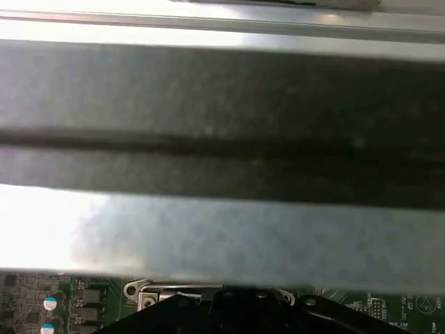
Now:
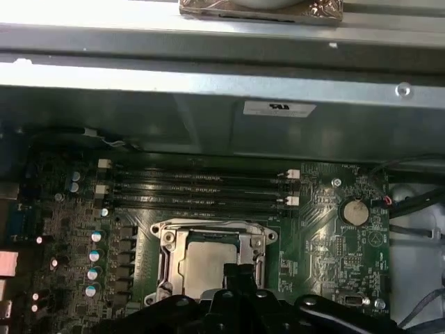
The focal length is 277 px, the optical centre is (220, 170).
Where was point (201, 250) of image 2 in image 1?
hidden
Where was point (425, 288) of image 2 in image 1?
out of view
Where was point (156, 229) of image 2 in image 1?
[133, 289]
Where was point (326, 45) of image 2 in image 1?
moved
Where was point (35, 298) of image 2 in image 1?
out of view
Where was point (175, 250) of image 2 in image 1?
hidden
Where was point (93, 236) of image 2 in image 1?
[46, 303]
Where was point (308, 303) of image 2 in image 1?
on the gripper
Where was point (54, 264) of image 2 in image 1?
out of view
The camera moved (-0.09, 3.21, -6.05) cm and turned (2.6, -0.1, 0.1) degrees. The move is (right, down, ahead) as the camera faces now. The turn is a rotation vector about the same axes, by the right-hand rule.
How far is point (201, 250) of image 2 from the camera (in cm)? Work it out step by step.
In image 1: hidden, so can't triangulate
Estimated depth ≈ 21.3 cm
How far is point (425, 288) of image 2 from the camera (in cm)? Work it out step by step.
In image 1: out of view, so can't triangulate
Estimated depth ≈ 23.0 cm
